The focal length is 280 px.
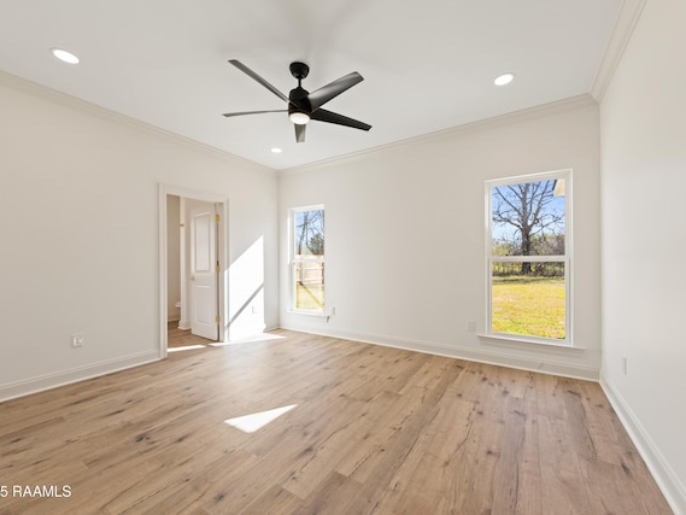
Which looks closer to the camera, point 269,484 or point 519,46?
point 269,484

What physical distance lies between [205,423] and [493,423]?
2.14 m

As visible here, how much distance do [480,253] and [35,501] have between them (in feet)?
12.8

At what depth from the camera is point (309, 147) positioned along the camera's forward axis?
4.06 m

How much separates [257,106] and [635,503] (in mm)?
3987

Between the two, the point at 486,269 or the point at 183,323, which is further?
the point at 183,323

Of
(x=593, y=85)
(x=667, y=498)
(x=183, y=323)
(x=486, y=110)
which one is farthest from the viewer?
(x=183, y=323)

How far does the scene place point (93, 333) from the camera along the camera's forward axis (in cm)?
302

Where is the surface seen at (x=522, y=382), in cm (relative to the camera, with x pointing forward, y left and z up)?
(275, -178, -124)

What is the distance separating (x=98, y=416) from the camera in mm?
2254

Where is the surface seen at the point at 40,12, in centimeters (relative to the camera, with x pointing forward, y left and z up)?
(189, 196, 159)

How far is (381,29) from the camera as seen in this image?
198 centimetres

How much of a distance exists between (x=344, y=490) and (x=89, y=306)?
3109mm

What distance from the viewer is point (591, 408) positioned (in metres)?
2.24

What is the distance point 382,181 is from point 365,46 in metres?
2.04

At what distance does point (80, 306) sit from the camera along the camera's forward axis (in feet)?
9.63

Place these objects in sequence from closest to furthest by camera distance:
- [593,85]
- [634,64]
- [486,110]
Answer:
[634,64], [593,85], [486,110]

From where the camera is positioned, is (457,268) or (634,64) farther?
(457,268)

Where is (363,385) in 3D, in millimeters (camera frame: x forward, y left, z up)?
(2751, -206, -1245)

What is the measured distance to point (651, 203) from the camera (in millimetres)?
1620

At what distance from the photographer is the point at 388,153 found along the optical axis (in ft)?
13.2

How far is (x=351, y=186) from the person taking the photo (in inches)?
172

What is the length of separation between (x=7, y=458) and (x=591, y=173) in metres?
5.08
